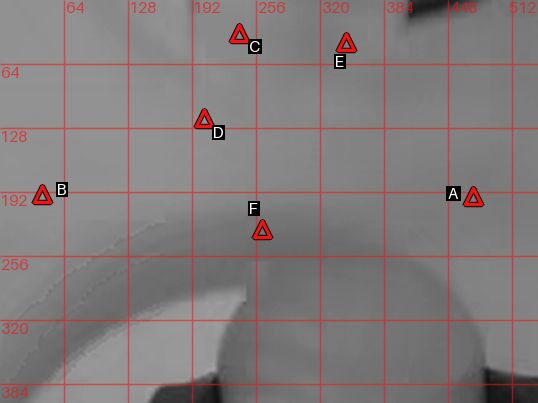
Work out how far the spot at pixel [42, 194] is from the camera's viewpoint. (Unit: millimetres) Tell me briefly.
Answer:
Around 493 mm.
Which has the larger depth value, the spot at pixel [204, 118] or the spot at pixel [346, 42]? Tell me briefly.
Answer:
The farther one is the spot at pixel [204, 118].
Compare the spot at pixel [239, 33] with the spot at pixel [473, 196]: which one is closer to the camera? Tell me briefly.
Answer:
I'd say the spot at pixel [239, 33].
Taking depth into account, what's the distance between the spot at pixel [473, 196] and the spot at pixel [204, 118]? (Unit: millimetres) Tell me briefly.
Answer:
They're about 181 mm apart.
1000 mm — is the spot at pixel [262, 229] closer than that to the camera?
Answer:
yes
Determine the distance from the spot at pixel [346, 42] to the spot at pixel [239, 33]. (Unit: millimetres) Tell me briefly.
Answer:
Straight line: 42 mm.
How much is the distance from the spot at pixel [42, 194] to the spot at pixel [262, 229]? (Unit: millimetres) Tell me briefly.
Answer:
My estimate is 130 mm.
